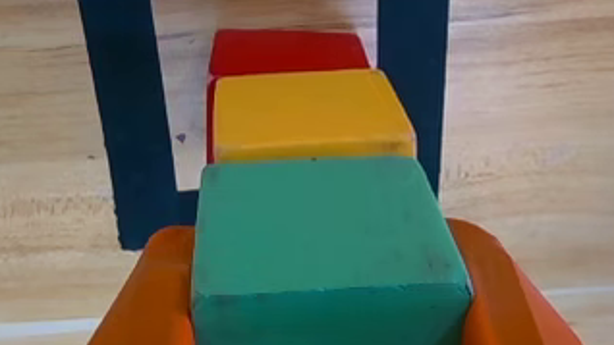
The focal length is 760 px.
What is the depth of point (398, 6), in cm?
21.0
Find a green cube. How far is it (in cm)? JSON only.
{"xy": [323, 301], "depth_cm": 10.9}
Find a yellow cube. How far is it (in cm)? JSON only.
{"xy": [311, 116], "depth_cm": 15.2}
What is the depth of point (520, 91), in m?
0.223
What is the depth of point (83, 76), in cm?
21.8
